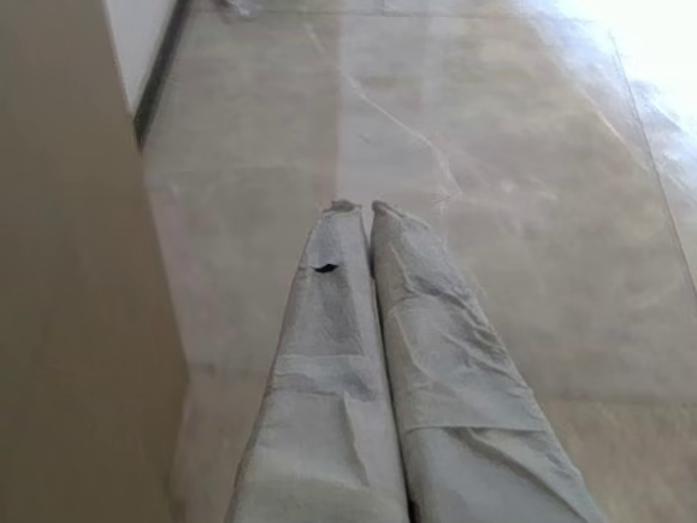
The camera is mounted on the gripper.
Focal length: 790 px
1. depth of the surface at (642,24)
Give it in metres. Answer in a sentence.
The estimated depth of the surface at (642,24) from the camera is 1.440m.
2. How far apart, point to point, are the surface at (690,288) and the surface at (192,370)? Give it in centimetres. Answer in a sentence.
distance from the surface at (690,288) to the surface at (192,370) is roughly 62.6cm
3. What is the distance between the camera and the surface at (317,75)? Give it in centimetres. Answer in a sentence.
The distance between the lens and the surface at (317,75) is 132.2cm.
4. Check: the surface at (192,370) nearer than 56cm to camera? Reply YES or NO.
NO
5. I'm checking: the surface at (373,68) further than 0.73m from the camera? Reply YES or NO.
YES
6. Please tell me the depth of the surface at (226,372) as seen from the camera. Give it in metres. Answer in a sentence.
The depth of the surface at (226,372) is 0.908m.
